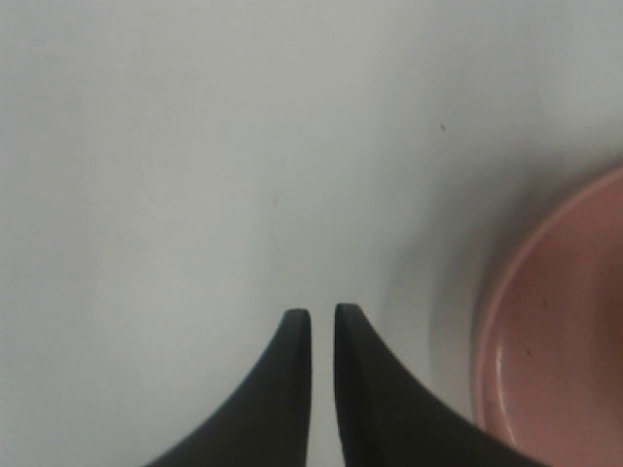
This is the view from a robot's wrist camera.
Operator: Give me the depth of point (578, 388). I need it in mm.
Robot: roughly 226 millimeters
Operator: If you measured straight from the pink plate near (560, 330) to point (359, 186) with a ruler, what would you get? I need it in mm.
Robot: roughly 113 millimeters
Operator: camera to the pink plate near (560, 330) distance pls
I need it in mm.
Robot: roughly 225 millimeters
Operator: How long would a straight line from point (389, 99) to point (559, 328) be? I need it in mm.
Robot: roughly 130 millimeters
